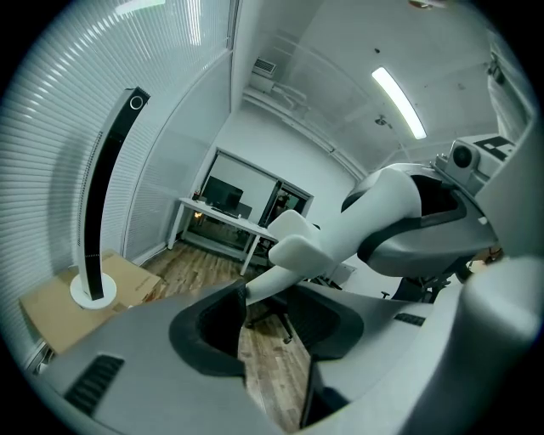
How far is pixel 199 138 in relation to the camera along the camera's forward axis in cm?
134.1

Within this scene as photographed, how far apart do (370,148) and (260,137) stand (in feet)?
8.789

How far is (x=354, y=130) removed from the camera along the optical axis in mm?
2234

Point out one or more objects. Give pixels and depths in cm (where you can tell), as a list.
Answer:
- white table (216,214): 165.8 cm
- black tower fan (103,188)
- curved slatted wall (52,127)

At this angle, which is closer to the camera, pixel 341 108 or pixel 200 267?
pixel 200 267

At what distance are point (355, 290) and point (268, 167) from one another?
129.92 inches

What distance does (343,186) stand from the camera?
9.844 feet

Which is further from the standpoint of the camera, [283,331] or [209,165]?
[209,165]

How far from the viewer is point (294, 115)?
2.021m

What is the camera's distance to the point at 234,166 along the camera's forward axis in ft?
7.804

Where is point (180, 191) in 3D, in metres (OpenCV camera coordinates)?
(-1.230, -0.365, 1.537)

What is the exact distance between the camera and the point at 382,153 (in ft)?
7.834

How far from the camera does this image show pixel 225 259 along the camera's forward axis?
2163 mm

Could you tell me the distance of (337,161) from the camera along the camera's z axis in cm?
285.3

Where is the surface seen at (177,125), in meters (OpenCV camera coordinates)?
(-0.810, -0.811, 0.825)

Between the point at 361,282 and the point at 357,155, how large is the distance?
3214 mm

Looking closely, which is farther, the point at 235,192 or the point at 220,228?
the point at 220,228

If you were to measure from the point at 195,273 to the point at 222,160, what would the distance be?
2.044 meters
